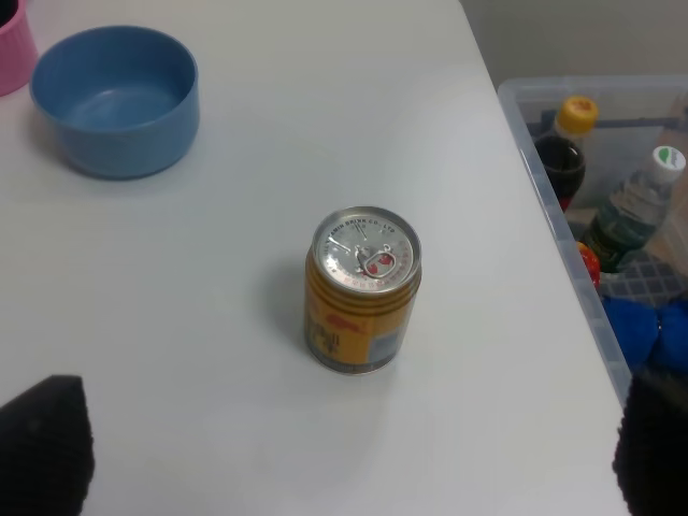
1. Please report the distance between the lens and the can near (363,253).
Close to 34.8 centimeters.
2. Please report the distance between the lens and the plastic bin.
Close to 60.8 centimeters.
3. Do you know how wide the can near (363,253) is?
That'd be about 6.1 centimeters.
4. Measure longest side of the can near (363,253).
I'd put the can near (363,253) at 10.3 centimeters.
